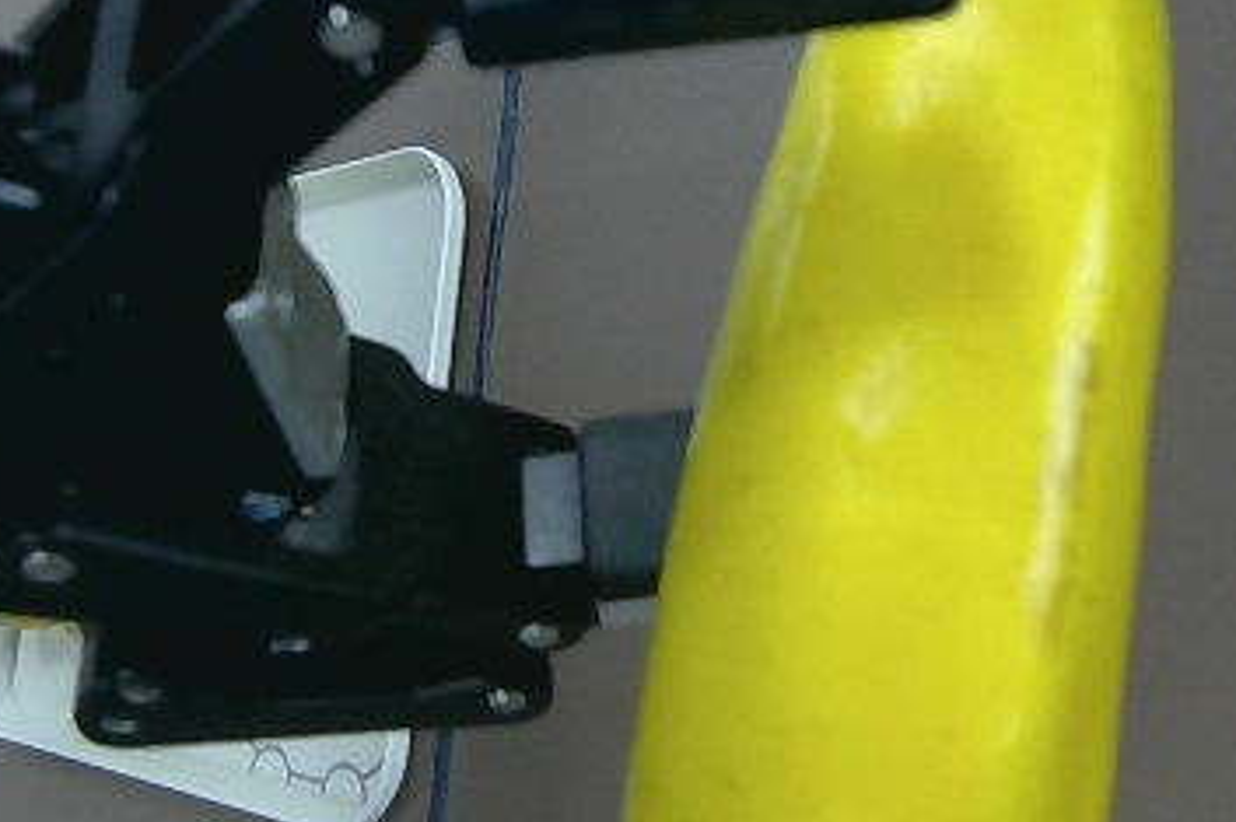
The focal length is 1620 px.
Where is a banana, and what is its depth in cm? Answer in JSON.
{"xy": [870, 778], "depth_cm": 12.3}
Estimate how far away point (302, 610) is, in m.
0.207
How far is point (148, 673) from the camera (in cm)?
21.6
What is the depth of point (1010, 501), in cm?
12.8
